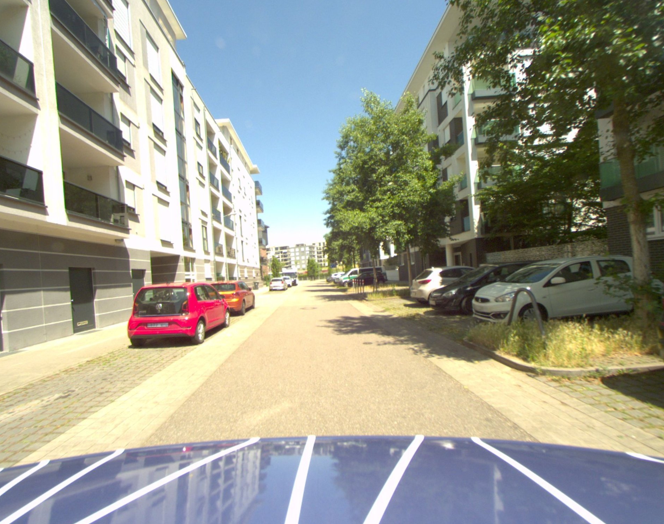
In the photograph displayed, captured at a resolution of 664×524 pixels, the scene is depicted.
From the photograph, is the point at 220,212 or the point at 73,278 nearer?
the point at 73,278

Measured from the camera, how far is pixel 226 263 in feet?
91.0

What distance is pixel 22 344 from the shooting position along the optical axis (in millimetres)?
7551

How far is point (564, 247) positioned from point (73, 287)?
1916cm

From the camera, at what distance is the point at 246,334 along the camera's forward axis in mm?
9173

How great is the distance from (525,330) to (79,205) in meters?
14.7

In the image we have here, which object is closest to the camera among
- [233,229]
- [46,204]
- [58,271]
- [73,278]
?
[46,204]

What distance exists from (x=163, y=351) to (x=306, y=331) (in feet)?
12.8

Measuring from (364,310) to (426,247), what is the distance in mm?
5406

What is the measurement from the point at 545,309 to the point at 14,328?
490 inches

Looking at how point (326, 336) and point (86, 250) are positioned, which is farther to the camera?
point (86, 250)

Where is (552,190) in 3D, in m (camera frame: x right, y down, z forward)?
(9.46, -3.07, 14.67)

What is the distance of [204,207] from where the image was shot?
2311cm

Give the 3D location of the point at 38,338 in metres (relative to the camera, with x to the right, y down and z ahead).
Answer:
(-7.94, 2.06, 8.02)

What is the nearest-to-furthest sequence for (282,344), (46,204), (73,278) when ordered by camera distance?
(282,344) < (46,204) < (73,278)

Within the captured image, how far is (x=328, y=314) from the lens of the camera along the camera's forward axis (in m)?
13.4

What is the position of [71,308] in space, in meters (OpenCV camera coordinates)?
(-8.23, 1.46, 9.46)

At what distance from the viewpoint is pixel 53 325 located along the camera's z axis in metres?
8.52

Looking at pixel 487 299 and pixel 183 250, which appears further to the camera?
pixel 183 250

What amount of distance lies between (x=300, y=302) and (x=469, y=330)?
11.8 meters

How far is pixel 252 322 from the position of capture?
11.4 metres

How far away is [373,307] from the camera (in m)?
15.4

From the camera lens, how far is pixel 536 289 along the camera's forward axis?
7305 millimetres
